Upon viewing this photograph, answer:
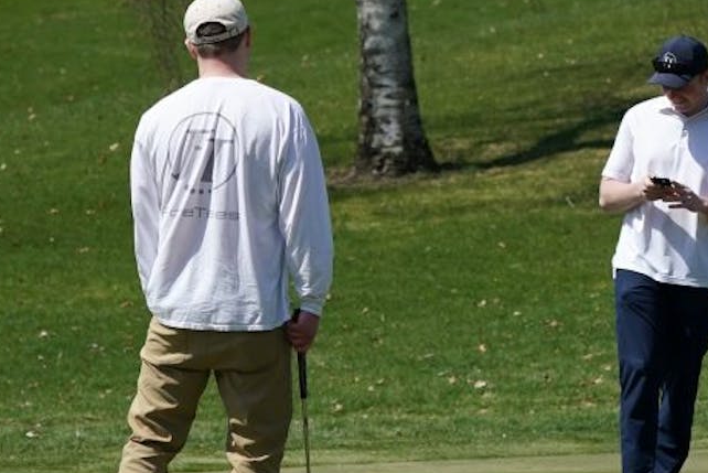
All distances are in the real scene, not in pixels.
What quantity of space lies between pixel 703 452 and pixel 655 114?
8.39m

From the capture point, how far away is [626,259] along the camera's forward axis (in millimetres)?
19967

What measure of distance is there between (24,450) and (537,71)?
3458cm

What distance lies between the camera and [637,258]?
784 inches

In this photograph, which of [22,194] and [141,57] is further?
[141,57]

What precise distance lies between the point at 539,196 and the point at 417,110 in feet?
6.74

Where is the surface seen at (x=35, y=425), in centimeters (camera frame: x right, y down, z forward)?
(-234, 139, 3627)

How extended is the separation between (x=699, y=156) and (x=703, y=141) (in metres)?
0.08

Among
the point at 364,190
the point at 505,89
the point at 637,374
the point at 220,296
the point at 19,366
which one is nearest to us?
the point at 220,296

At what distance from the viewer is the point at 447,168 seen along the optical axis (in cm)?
5554

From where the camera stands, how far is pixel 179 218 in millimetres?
14483

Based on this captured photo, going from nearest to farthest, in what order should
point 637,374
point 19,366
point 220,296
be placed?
1. point 220,296
2. point 637,374
3. point 19,366

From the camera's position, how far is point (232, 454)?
14559mm

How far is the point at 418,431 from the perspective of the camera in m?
34.3

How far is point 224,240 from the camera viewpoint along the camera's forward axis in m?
14.4

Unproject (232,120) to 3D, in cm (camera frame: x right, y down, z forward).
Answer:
(-35, -34, 1435)

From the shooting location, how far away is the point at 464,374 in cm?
3947

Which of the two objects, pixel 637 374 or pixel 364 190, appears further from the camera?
pixel 364 190

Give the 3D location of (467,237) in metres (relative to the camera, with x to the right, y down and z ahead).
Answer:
(1.13, 0.01, 49.27)

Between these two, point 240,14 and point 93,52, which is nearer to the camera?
point 240,14

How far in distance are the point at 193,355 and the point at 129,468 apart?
0.42 metres

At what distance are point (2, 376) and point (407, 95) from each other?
13.2 m

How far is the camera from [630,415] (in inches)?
774
